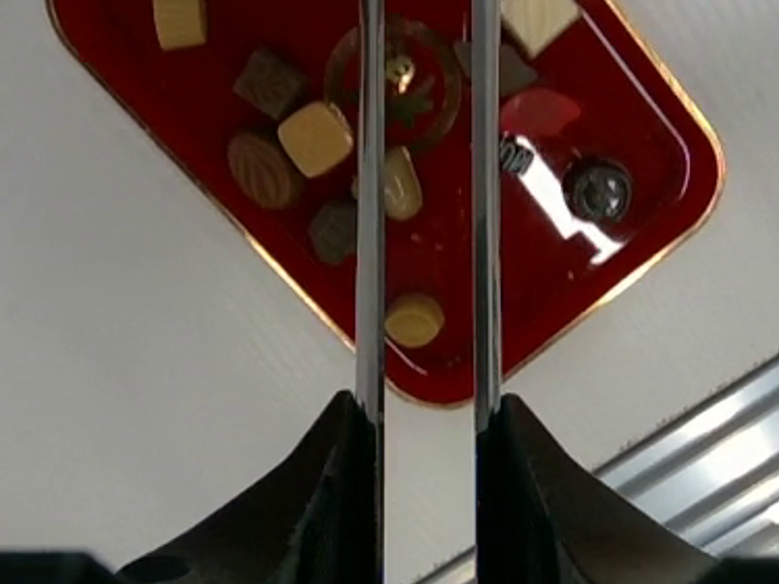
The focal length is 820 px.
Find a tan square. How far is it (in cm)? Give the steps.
Location: (316, 136)
Endpoints: (289, 156), (344, 119)
Size in the image = sqrt((344 - 289)^2 + (156 - 119)^2) = 66 px
True size ≈ 2.6 cm
Distance from the camera = focal length * true size / size in the image = 820 * 2.6 / 66 = 32.3 cm
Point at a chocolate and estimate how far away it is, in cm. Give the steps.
Location: (266, 84)
Endpoints: (245, 66), (295, 102)
Size in the image = sqrt((295 - 245)^2 + (102 - 66)^2) = 62 px
True size ≈ 2.3 cm
Distance from the camera = focal length * true size / size in the image = 820 * 2.3 / 62 = 30.4 cm
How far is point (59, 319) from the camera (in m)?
0.36
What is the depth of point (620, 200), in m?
0.33
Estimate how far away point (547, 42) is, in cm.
30.8
